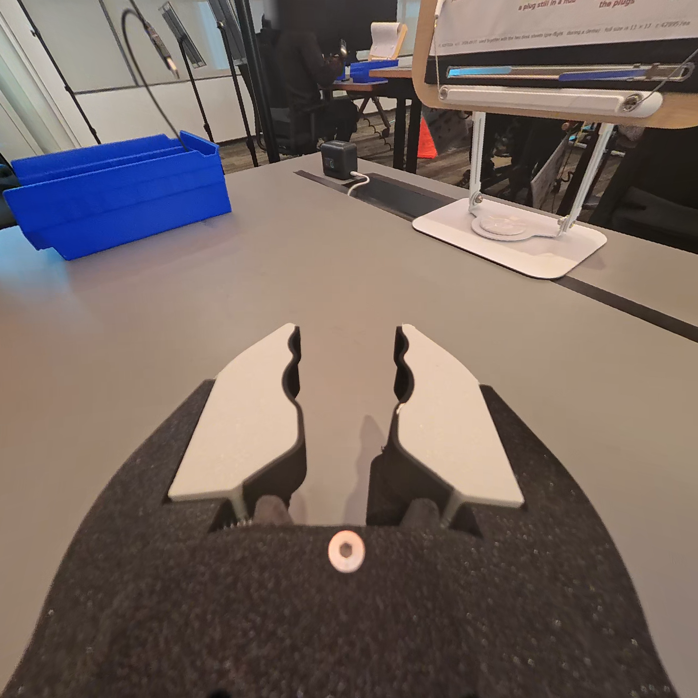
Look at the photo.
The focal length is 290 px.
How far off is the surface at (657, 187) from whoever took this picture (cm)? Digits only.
81.6

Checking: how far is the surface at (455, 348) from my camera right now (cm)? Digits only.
27.5

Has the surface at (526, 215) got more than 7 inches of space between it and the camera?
yes

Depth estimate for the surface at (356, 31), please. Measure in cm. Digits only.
352.0

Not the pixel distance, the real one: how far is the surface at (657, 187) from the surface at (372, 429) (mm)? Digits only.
1148

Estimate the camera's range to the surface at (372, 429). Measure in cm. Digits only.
22.2

